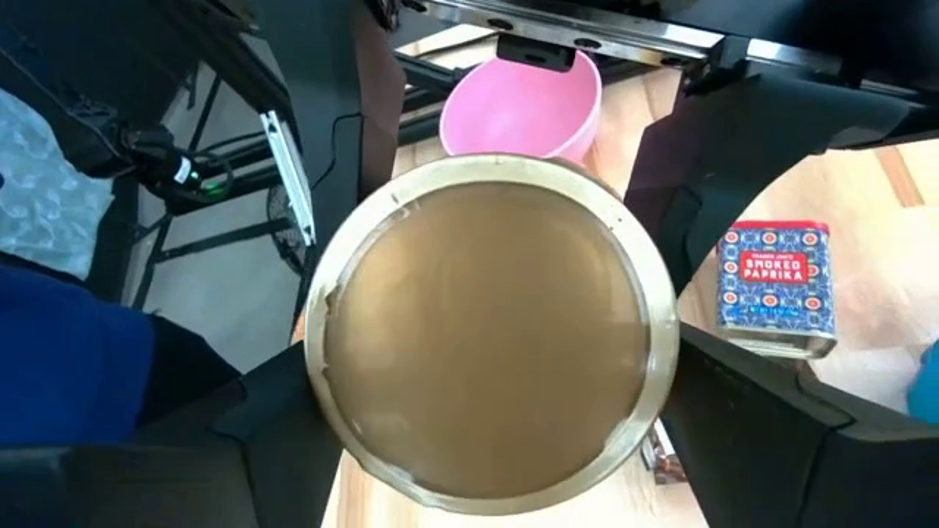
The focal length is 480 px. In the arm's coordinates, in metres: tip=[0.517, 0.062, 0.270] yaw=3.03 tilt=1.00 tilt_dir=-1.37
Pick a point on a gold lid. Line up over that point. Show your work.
Gold lid: at (492, 345)
Going straight down, the gripper lands at: (513, 342)
Offset right in the picture ≈ 0.008 m (measured parallel to the ground, though from here the point appears left of the landing spot)
Offset up in the picture ≈ -0.013 m
Picture right, in the arm's axes = (cos(yaw), sin(yaw)) = (cos(3.03), sin(3.03)) = (-0.994, 0.111)
Picture up, in the arm's axes = (-sin(yaw), cos(yaw)) = (-0.111, -0.994)
Move = offset right × picture right + offset up × picture up = 0.008 × (-0.994, 0.111) + (-0.013) × (-0.111, -0.994) = (-0.007, 0.014) m
Goal = tip + move = (0.517, 0.062) + (-0.007, 0.014) = (0.510, 0.076) m
Length of the move = √((-0.007)² + 0.014²) = 0.016 m
Already lined up (within 0.02 m)? 0.016 < 0.02, so yes
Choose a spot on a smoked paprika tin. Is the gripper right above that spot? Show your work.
Smoked paprika tin: at (778, 288)
Going straight down, the gripper lands at: (513, 342)
Offset right in the picture ≈ 0.098 m
Offset up in the picture ≈ 0.104 m
Picture right, in the arm's axes = (cos(yaw), sin(yaw)) = (cos(3.03), sin(3.03)) = (-0.994, 0.111)
Picture up, in the arm's axes = (-sin(yaw), cos(yaw)) = (-0.111, -0.994)
Move = offset right × picture right + offset up × picture up = 0.098 × (-0.994, 0.111) + 0.104 × (-0.111, -0.994) = (-0.109, -0.092) m
Goal = tip + move = (0.517, 0.062) + (-0.109, -0.092) = (0.408, -0.030) m
Length of the move = √((-0.109)² + (-0.092)²) = 0.143 m
Lined up (within 0.02 m)? 0.143 ≥ 0.02, so no
